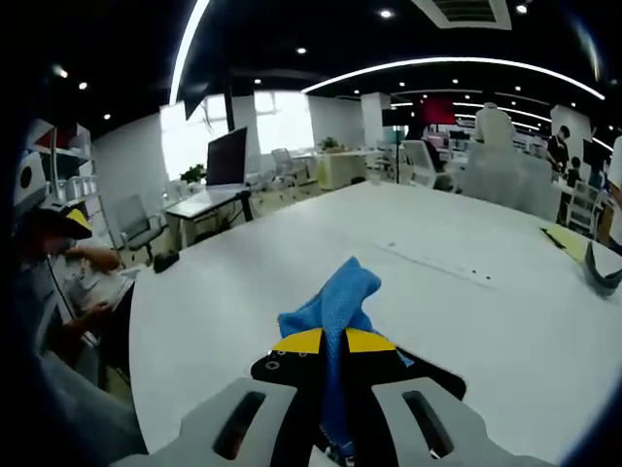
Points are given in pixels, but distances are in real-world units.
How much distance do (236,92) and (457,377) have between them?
17.864 feet

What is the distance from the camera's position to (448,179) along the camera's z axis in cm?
177.5

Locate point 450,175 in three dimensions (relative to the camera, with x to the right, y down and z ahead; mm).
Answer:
(1295, -653, 1752)

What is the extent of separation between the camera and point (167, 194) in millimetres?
1987

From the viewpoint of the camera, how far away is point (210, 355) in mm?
230

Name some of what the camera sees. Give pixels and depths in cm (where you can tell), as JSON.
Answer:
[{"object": "monitor", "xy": [225, 157], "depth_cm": 73.7}, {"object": "yellow sheet", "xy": [567, 239]}]

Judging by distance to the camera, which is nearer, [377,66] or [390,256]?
[390,256]

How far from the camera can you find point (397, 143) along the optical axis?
3.332 meters

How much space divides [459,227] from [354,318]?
1.776ft

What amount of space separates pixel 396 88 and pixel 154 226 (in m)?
6.609

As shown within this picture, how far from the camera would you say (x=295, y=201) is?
349.6 cm

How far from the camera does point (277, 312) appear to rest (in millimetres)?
310

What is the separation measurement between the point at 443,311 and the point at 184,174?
295.6 cm

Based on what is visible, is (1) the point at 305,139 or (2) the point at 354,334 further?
(1) the point at 305,139

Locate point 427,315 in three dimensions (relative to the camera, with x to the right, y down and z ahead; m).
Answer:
(0.153, 0.114, 0.264)

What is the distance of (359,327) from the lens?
0.383 ft

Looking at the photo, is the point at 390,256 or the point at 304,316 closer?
the point at 304,316

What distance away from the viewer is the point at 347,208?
72.2 centimetres
